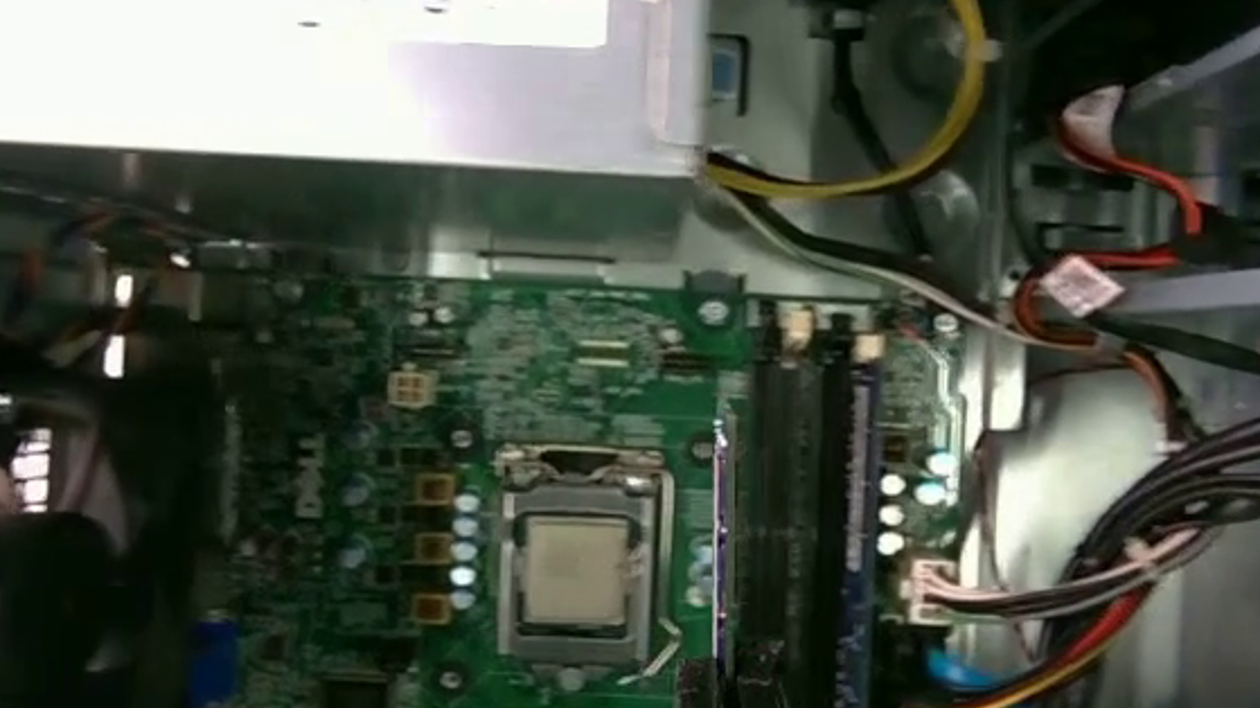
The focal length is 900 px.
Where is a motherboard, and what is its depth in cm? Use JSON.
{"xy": [503, 490], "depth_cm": 27.3}
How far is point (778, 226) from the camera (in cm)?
26.9
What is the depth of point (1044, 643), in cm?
24.1
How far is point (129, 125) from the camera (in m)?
0.135
